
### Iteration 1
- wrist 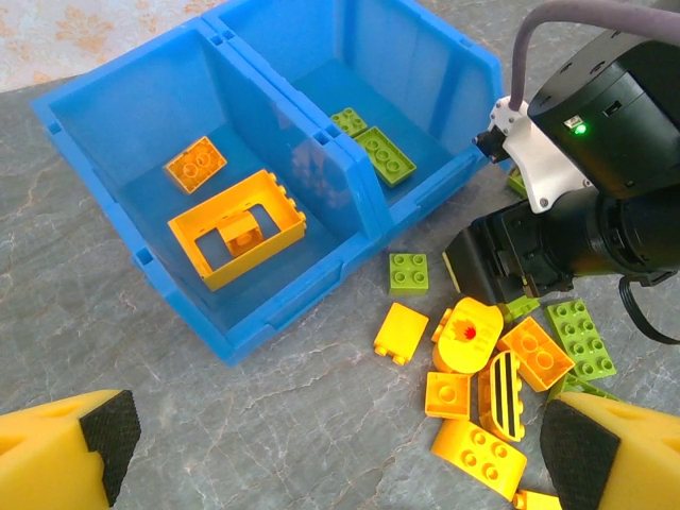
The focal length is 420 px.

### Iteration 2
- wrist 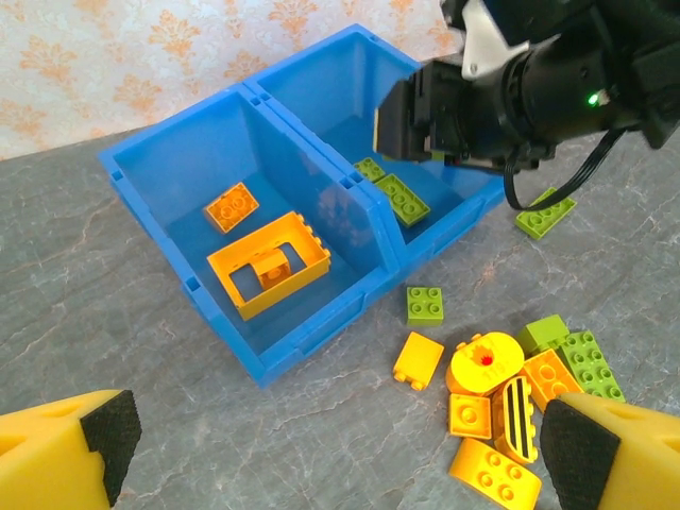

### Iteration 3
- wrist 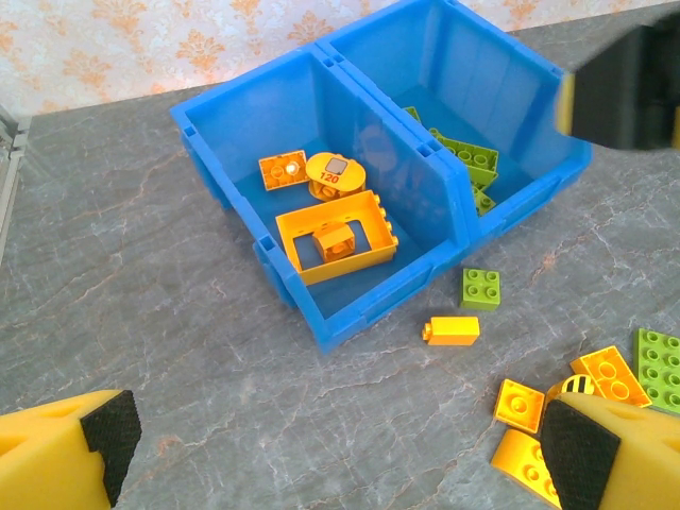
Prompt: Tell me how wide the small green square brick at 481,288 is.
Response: 34 millimetres

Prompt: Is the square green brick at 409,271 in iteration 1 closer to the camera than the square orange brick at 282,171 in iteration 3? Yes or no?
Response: Yes


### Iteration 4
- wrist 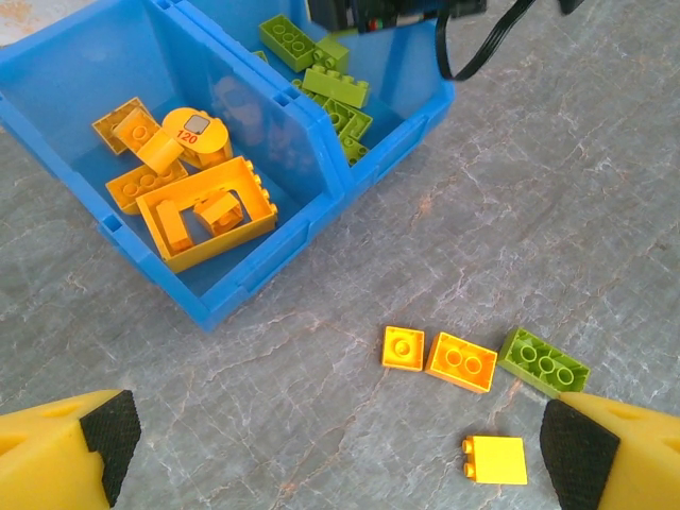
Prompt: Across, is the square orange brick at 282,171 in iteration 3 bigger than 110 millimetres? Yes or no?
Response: No

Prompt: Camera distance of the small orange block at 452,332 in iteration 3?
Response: 341 millimetres

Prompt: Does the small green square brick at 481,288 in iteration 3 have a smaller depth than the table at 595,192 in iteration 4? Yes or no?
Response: Yes

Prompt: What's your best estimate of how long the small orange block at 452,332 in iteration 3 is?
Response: 46 millimetres

